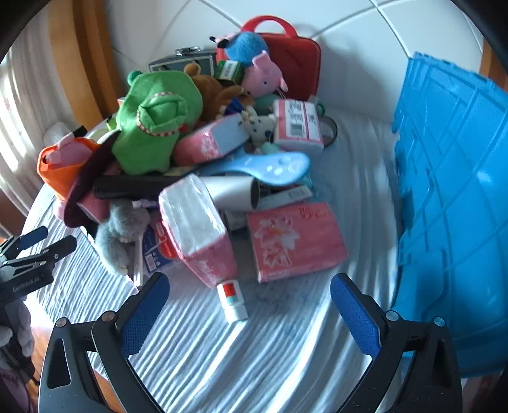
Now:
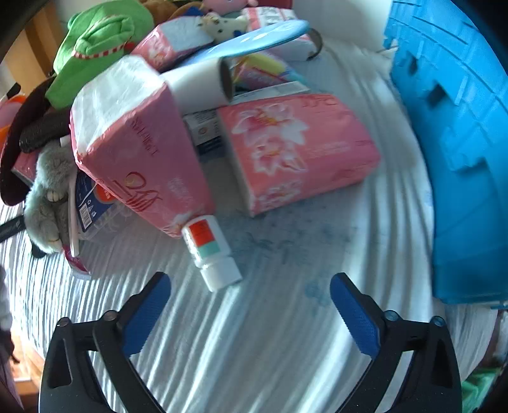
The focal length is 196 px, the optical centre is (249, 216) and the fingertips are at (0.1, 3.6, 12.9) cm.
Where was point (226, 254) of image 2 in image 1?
[241, 303]
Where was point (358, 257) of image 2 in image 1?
[322, 315]
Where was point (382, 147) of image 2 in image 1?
[360, 238]
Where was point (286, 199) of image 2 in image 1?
[280, 277]
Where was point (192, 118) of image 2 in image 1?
[230, 214]
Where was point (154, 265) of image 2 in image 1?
[194, 301]
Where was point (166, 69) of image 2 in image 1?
[213, 161]
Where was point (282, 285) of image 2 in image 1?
[271, 325]
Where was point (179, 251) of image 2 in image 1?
[212, 296]
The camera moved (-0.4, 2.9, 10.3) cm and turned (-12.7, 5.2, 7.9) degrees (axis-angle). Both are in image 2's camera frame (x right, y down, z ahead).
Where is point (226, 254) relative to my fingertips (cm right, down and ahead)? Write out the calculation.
Same point in image 1: (241, 303)
Lens distortion: small
Corrected for the turn = (241, 303) rotated by (12.7, -5.2, -7.9) degrees = (233, 257)
Parallax in x = 233 − 226 = 7 px, too small to triangulate
Depth ≈ 13.2 cm
Right of the camera = (x − centre x) × depth / focal length = (226 − 249) × 13.2 / 196 = -1.5 cm
Down from the camera = (y − centre y) × depth / focal length = (254 − 216) × 13.2 / 196 = 2.6 cm
From the fingertips = (right, down, depth) − fingertips = (-1.5, 2.6, 13.2) − (0.1, 3.6, 12.9) = (-1.6, -1.0, 0.3) cm
Is that point where the fingertips would close? maybe
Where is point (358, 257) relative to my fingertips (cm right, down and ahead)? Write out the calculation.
Same point in image 1: (322, 315)
Lens distortion: too large to triangulate
Depth ≈ 14.4 cm
Right of the camera ≈ 9.2 cm
Down from the camera ≈ 3.4 cm
From the fingertips = (right, down, depth) − fingertips = (9.2, 3.4, 14.4) − (0.1, 3.6, 12.9) = (9.1, -0.2, 1.5) cm
Is that point where the fingertips would close? no
